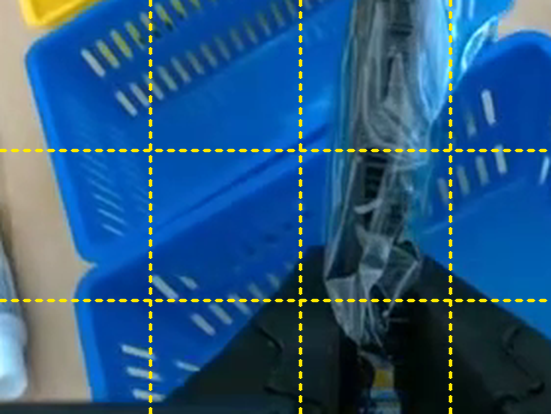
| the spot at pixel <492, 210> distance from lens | 207 millimetres |
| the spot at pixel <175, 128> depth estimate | 276 millimetres |
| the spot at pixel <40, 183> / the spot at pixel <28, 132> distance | 35 millimetres |
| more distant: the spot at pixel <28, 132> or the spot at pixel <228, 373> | the spot at pixel <28, 132> |
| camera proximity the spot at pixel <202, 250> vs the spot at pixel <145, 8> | the spot at pixel <202, 250> |
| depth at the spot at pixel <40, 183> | 293 millimetres |
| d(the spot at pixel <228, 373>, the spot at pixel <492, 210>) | 163 millimetres |
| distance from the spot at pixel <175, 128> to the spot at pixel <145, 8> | 52 millimetres |
